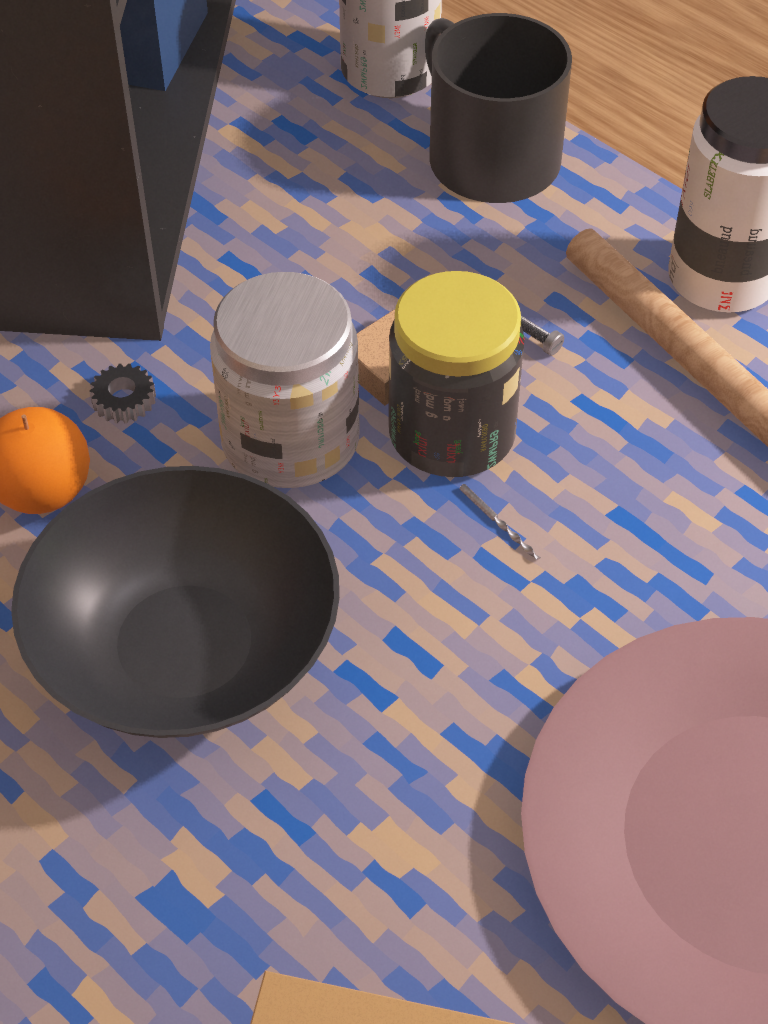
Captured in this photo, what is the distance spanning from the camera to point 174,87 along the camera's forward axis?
1.204 m

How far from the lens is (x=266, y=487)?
938 mm

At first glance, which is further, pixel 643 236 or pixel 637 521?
pixel 643 236

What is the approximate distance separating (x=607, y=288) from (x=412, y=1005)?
500 mm

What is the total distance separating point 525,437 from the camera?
40.32 inches

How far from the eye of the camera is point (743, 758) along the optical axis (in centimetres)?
88.7

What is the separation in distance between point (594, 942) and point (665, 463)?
0.313 meters

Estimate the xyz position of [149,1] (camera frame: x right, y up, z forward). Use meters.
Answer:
(-0.156, 0.340, 1.143)

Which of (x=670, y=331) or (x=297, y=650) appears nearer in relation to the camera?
(x=297, y=650)

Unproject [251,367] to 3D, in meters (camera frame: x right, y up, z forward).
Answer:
(-0.071, 0.077, 0.921)

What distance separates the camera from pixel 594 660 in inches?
36.56

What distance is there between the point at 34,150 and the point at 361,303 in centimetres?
23.6

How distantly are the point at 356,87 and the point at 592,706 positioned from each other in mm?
527

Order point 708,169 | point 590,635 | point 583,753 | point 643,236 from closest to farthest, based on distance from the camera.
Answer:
1. point 583,753
2. point 590,635
3. point 708,169
4. point 643,236

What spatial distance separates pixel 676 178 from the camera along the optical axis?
2167mm

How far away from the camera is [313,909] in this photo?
0.841 m

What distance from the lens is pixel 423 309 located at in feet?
3.103
